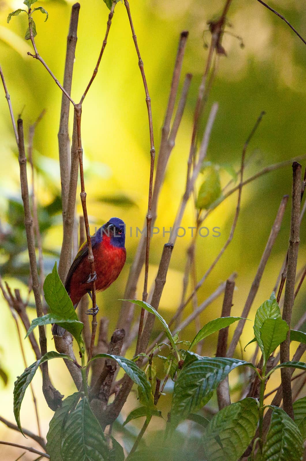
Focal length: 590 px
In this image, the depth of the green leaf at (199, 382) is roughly 51 centimeters.
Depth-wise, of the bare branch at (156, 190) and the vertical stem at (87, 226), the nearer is the vertical stem.
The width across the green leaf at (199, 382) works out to 3 centimeters.
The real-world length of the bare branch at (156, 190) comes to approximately 41 centimeters.
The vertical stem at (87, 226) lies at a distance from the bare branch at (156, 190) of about 21 centimeters.
